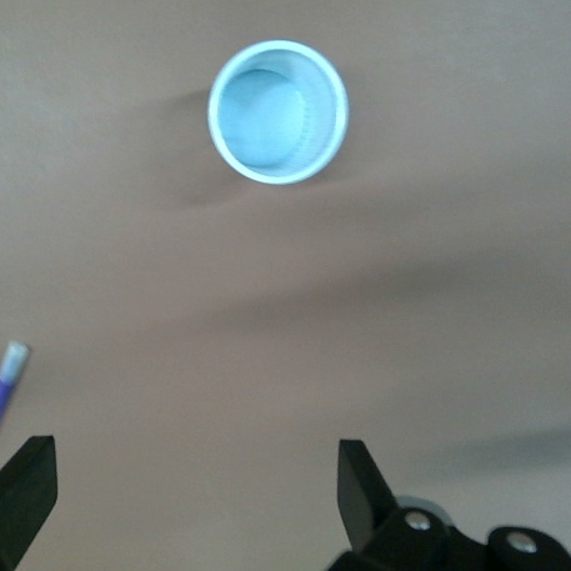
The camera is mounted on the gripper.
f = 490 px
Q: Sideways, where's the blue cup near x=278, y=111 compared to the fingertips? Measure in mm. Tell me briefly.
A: Just about 50 millimeters to the right.
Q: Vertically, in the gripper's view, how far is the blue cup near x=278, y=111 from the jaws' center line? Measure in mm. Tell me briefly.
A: Target offset 166 millimeters up.
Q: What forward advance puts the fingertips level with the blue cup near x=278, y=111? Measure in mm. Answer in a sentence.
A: It's 259 millimeters.
